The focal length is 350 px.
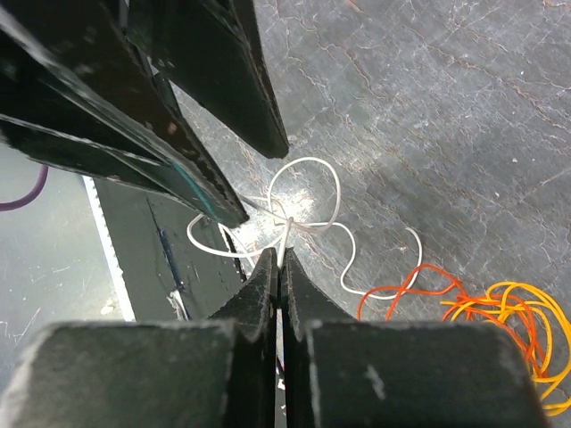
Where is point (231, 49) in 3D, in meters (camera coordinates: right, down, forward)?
(-0.017, -0.054, 0.112)

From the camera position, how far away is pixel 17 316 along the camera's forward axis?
0.373 meters

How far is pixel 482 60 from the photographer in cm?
25.1

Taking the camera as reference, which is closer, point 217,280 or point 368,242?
point 368,242

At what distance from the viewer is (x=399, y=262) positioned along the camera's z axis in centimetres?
25.4

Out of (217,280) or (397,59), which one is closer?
(397,59)

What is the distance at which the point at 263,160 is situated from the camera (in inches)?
11.80

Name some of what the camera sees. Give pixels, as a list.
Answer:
- white cable [309,191]
- orange cable [412,288]

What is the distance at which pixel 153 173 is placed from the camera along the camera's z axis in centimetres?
11.8

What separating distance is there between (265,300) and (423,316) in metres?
0.193

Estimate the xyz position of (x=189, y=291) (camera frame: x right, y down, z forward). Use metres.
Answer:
(-0.083, 0.068, 0.307)

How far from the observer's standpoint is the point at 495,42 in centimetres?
24.9

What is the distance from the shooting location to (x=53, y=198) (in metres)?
0.376

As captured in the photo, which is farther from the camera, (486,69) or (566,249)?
(486,69)

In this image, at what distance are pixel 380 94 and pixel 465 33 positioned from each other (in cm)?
7.4

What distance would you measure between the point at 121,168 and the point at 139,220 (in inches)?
8.93

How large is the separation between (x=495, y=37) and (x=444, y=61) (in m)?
0.036

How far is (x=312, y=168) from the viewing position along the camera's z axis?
0.934 feet
